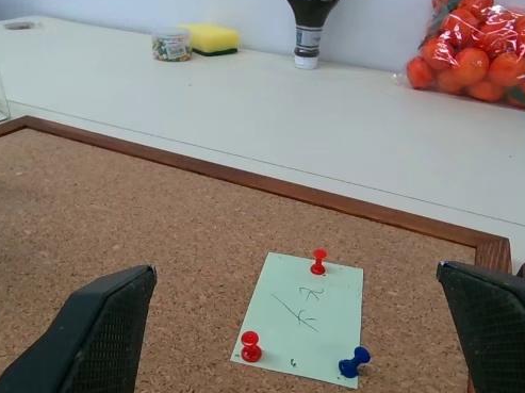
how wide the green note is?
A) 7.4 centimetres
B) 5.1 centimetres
B)
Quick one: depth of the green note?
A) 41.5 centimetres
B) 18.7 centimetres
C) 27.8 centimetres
B)
